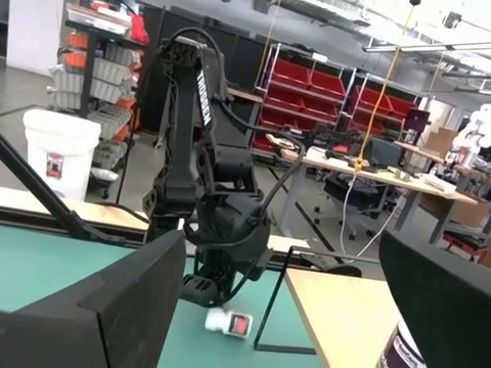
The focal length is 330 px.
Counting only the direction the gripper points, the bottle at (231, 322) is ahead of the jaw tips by 29.5 cm.
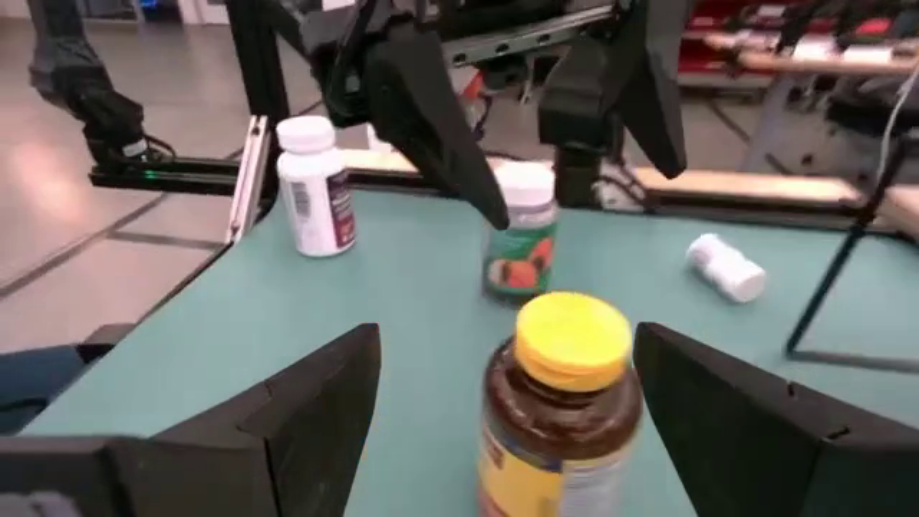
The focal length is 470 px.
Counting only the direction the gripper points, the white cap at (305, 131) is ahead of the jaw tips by 34.1 cm.
